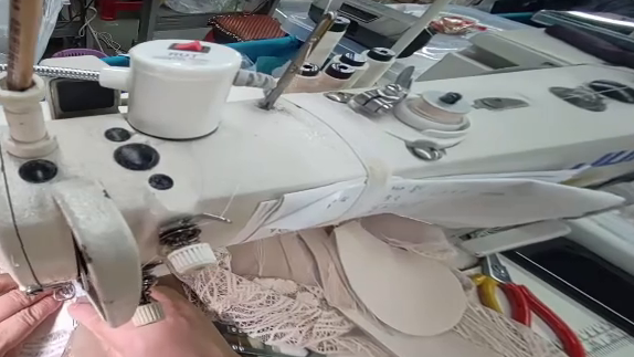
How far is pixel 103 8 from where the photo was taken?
186.7 centimetres

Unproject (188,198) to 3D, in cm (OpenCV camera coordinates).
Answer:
(-4.0, 1.0, 12.0)

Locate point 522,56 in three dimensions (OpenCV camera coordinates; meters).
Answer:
(0.140, -0.127, 0.385)

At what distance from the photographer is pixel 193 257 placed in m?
0.109

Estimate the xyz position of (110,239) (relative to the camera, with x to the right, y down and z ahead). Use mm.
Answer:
(-40, 18, 66)

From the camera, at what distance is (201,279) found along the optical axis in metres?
0.270

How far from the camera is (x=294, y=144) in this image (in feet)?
0.533

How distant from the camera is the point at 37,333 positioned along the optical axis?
201mm

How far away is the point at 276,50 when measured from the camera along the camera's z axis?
0.767 meters

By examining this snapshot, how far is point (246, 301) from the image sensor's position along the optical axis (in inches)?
10.72

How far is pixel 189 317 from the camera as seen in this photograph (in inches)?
9.28

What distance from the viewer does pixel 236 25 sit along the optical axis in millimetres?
1485
